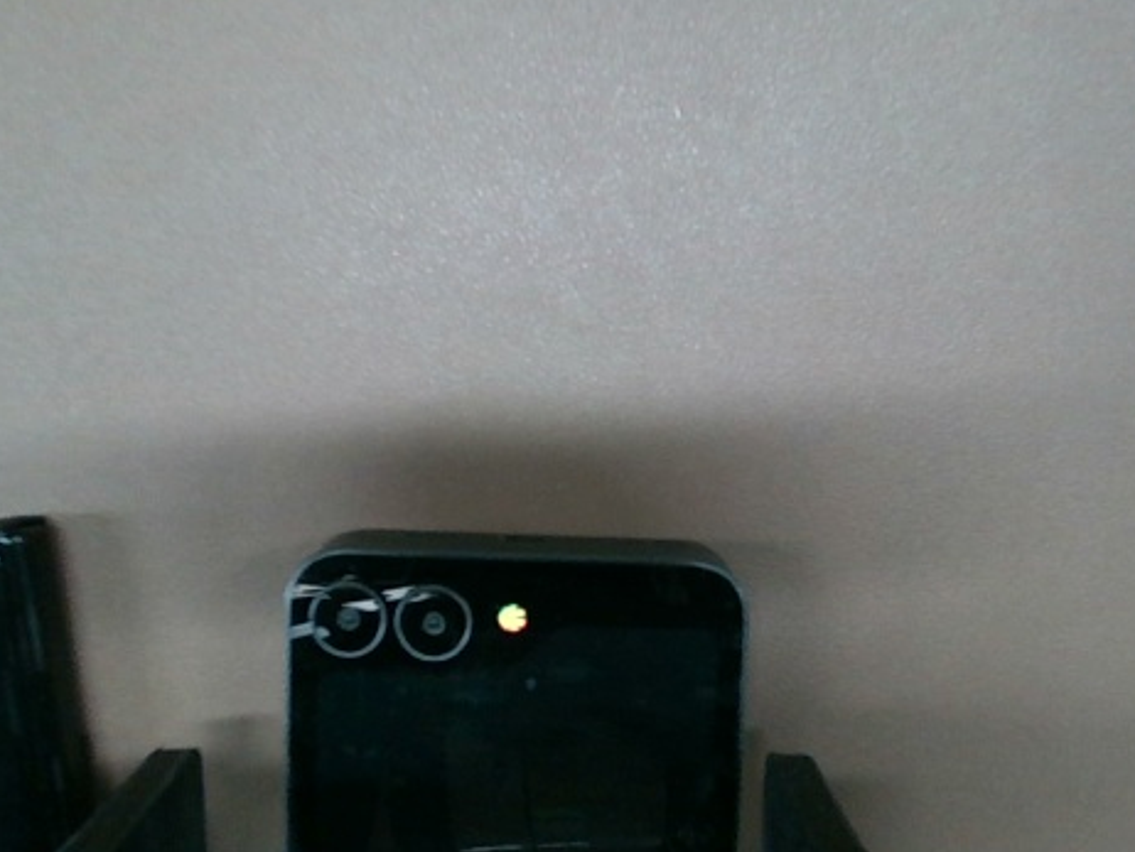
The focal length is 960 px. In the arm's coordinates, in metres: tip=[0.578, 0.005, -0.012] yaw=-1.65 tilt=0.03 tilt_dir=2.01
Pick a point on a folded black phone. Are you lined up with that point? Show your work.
Folded black phone: at (517, 762)
Going straight down, the gripper lands at: (485, 775)
Gap right in the picture: about 0.007 m
Gap up in the picture: about 0.012 m
Picture right, in the arm's axes = (cos(yaw), sin(yaw)) = (cos(-1.65), sin(-1.65)) = (-0.079, -0.997)
Picture up, in the arm's axes = (-sin(yaw), cos(yaw)) = (0.997, -0.079)
Move = gap right * picture right + gap up * picture up = 0.007 * (-0.079, -0.997) + 0.012 * (0.997, -0.079) = (0.011, -0.008) m
New position = tip + move = (0.578, 0.005) + (0.011, -0.008) = (0.589, -0.003) m
Distance to move = sqrt(0.011^2 + (-0.008)^2) = 0.014 m
Lined up (within 0.02 m)? 0.014 < 0.02, so yes
